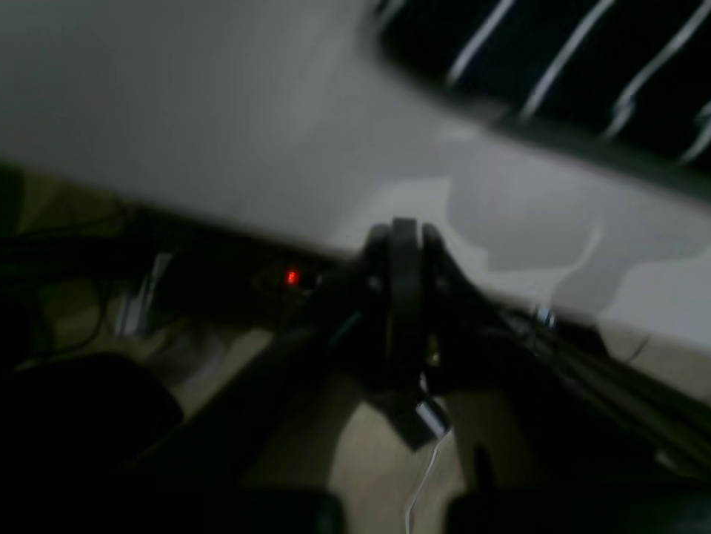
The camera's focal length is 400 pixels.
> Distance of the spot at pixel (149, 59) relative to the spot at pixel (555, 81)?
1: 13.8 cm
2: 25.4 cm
1
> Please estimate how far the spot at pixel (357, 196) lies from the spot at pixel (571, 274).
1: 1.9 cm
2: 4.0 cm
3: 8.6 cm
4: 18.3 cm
3
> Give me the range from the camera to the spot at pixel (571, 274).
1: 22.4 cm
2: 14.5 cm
2
